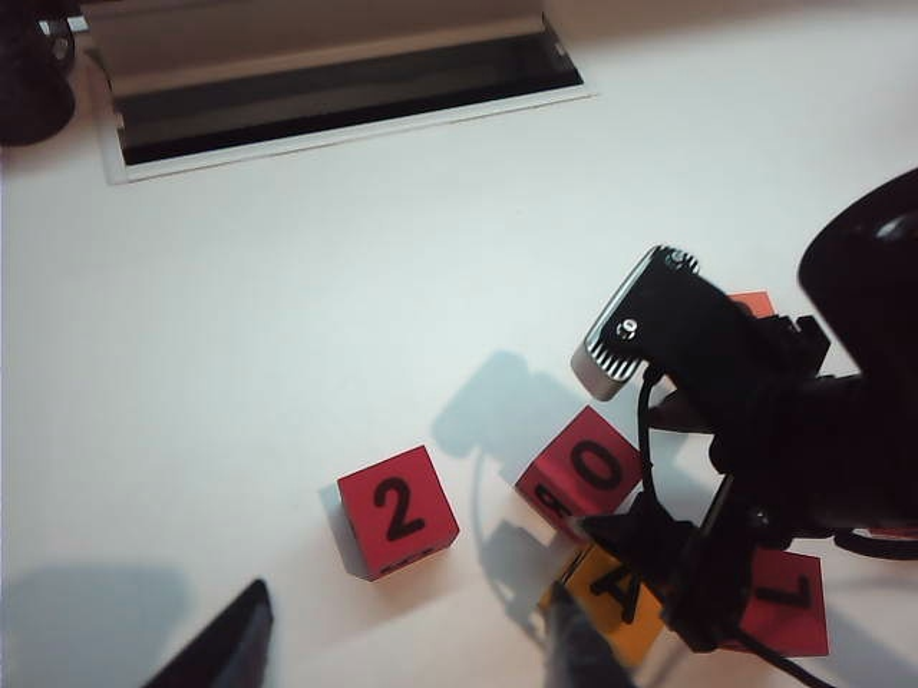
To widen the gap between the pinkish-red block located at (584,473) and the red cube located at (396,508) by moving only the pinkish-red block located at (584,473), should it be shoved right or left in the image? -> right
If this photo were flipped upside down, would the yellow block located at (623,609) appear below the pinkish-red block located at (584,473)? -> no
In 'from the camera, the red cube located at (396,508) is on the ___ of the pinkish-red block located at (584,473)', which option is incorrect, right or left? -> right
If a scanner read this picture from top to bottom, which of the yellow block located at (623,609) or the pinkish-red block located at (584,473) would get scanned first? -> the pinkish-red block
